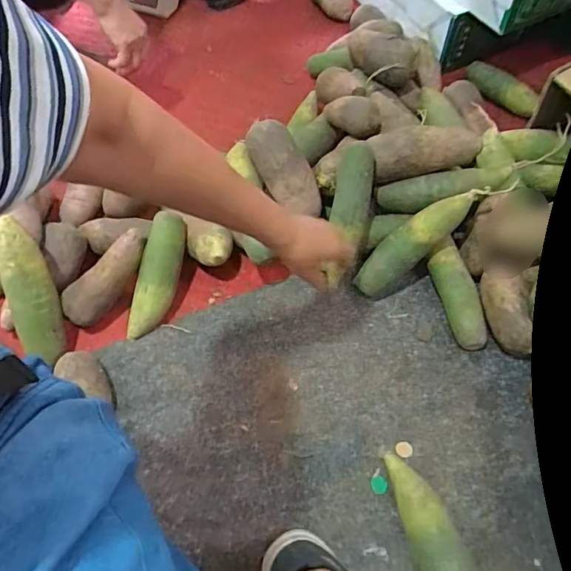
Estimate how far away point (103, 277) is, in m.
0.66
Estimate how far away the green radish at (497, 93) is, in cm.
89.4
